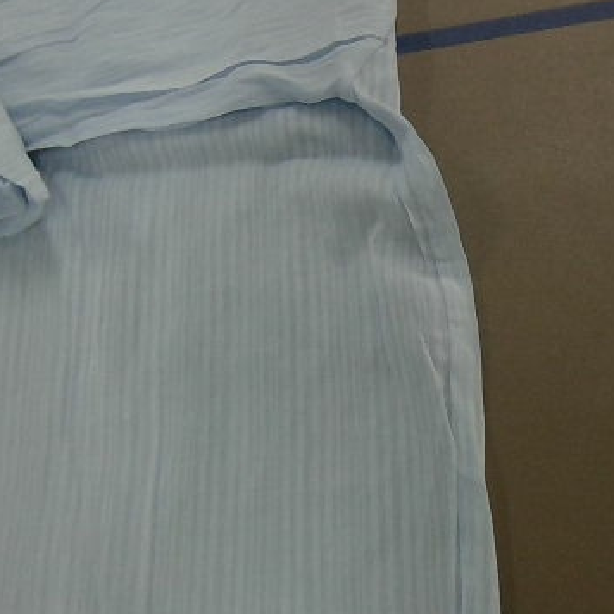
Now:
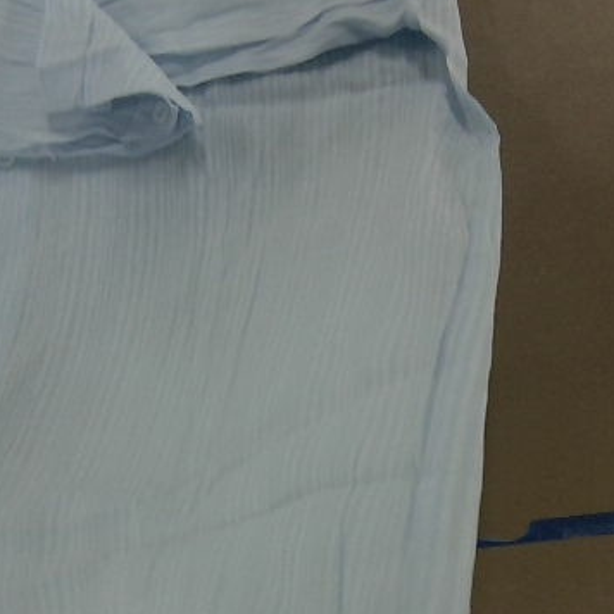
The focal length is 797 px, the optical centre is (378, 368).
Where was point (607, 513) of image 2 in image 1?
out of view
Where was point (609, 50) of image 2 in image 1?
out of view
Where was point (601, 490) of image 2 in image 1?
out of view
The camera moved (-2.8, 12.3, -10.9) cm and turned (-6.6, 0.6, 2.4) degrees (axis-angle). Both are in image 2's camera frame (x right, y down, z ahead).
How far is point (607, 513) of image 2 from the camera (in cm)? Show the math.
In image 1: out of view, so can't triangulate
Depth ≈ 35.8 cm
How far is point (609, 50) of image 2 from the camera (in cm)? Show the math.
In image 1: out of view, so can't triangulate
Depth ≈ 40.2 cm
